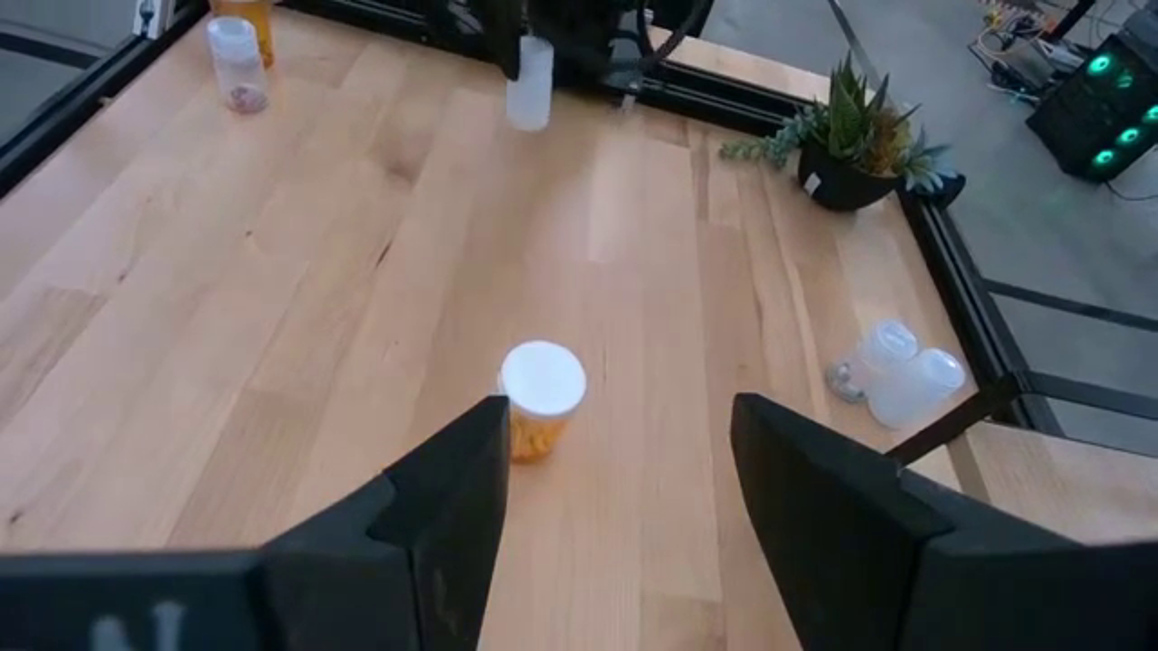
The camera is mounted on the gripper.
Q: the white cap located at (540, 377) how wide
(in metres) Number only.
A: 0.044
Q: What's farther from the viewpoint: the white cap located at (540, 377) or the translucent white bottle located at (887, 349)?
A: translucent white bottle
